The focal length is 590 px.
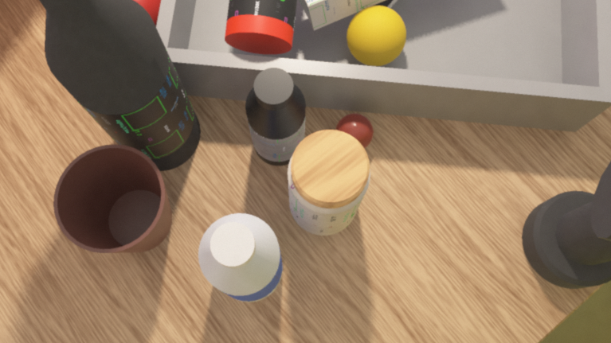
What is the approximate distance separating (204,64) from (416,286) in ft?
0.900

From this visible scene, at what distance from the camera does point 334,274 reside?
21.26 inches

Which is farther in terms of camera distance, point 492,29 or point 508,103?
point 492,29

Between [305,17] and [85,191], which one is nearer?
[85,191]

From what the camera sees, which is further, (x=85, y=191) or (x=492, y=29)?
(x=492, y=29)

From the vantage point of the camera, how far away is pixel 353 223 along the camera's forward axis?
0.553 m

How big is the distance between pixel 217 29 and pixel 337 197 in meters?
0.264

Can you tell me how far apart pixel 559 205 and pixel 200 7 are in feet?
1.299

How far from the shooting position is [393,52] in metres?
0.554

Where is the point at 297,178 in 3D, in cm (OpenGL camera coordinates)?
(-0.6, -0.5, -43.3)

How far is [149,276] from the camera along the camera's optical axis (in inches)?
21.14

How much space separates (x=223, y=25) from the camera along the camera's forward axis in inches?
23.75

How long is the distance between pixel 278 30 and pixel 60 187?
0.721ft

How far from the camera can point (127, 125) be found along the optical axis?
0.441m

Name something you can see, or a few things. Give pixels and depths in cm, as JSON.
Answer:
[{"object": "cup", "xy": [112, 201], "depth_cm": 54.6}, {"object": "bottle", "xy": [241, 257], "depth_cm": 39.4}, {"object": "ball", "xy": [357, 128], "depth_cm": 54.0}]

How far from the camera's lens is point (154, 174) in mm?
485

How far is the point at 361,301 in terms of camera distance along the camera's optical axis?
0.534 metres

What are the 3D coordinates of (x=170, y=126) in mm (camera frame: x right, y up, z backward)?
(-110, 37, -481)
